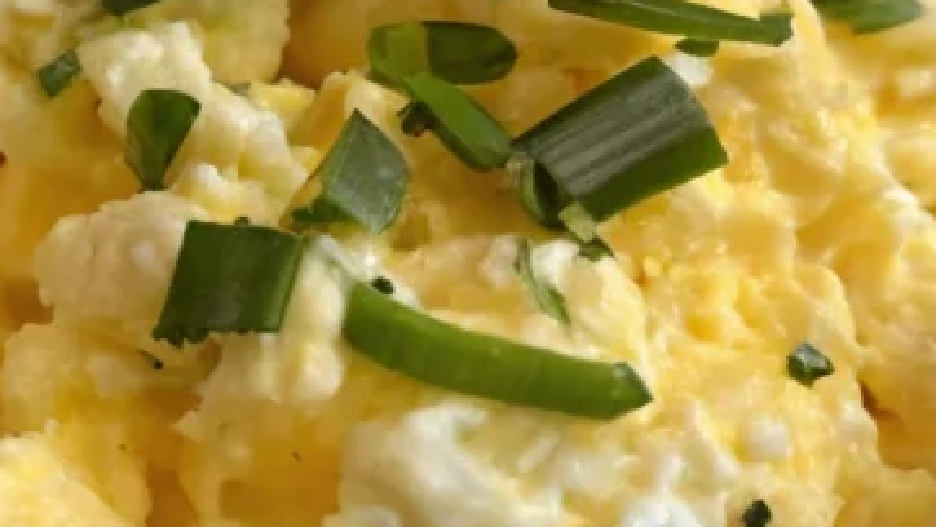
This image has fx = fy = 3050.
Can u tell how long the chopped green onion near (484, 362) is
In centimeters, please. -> 1.8
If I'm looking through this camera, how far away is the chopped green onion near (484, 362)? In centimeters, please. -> 17.9
